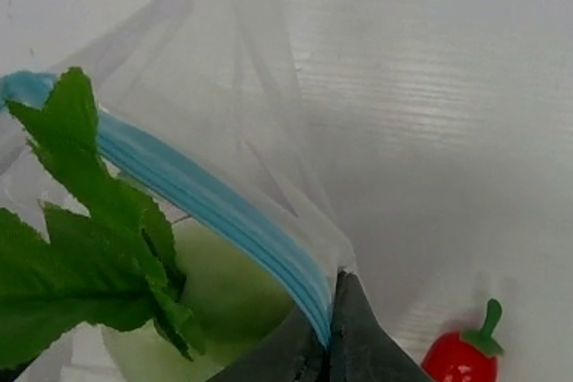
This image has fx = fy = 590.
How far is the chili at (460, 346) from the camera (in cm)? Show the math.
True size: about 3.0 cm
Edges: (430, 346), (500, 346)
Size in the image = 500 - 430 = 70 px
Distance = focal length * true size / size in the image = 590 * 3.0 / 70 = 25.3 cm
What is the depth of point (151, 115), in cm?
29.9
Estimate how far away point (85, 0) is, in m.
0.303
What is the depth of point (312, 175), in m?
0.279
